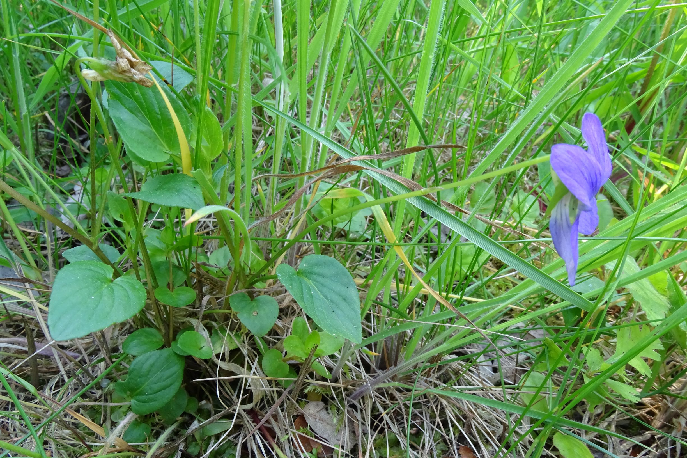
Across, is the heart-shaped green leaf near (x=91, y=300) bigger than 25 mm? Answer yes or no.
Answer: no
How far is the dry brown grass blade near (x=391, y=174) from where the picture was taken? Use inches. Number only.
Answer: 3.1
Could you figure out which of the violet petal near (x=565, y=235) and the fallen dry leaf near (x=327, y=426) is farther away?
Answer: fallen dry leaf
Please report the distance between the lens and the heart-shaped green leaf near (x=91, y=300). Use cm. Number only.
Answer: 6.9
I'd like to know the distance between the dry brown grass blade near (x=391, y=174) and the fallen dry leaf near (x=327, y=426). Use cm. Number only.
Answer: 5.3
